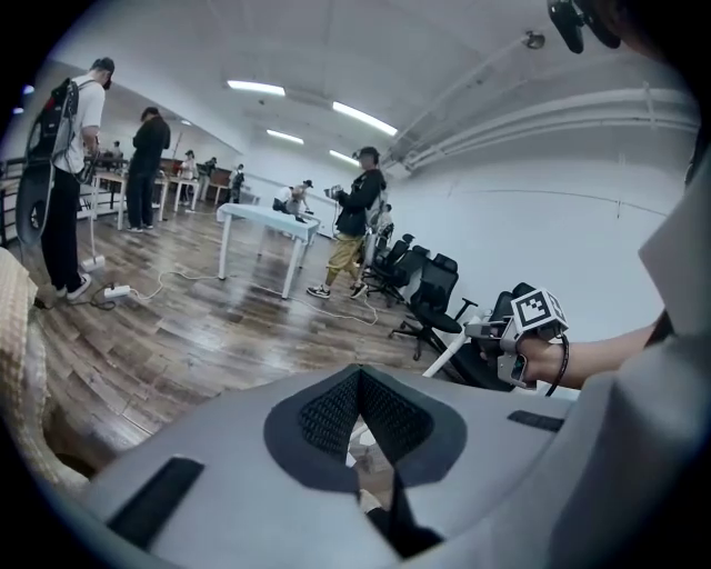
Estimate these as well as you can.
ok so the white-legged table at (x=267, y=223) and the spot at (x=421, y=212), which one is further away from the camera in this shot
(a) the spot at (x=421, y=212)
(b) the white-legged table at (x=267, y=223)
a
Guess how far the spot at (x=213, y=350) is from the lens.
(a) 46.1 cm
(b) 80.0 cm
b
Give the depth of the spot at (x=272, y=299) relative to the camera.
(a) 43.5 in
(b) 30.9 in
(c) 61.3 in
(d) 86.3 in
c
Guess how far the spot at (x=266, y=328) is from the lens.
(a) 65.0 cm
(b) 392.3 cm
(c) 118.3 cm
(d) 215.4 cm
c
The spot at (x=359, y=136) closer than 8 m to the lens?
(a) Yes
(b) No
a
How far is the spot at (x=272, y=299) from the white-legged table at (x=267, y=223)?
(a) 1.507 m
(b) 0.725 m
b
